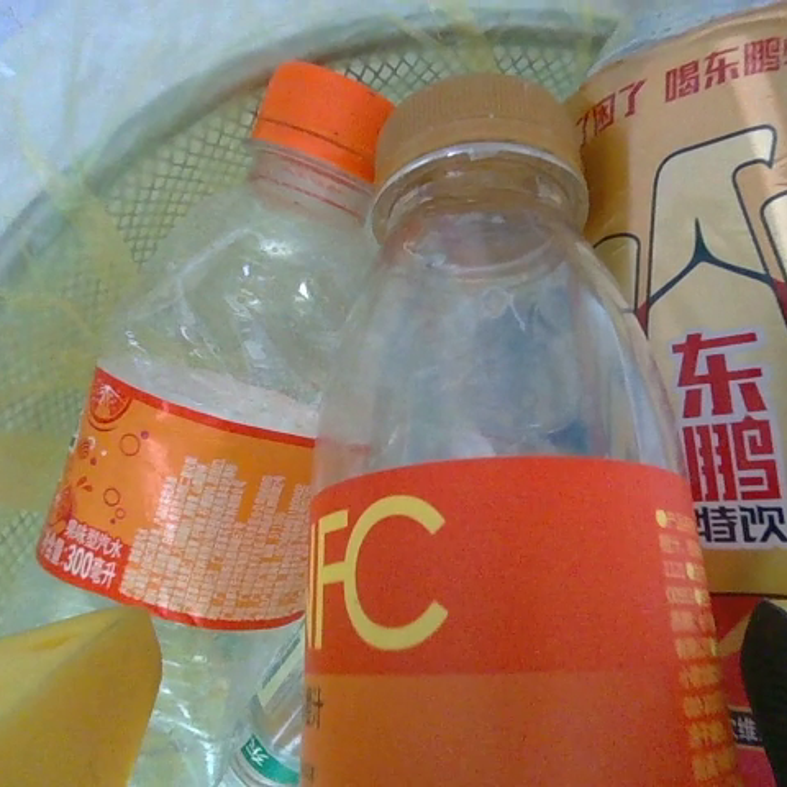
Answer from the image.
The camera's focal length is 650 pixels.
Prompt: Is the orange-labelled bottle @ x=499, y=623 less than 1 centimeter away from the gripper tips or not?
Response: Nope.

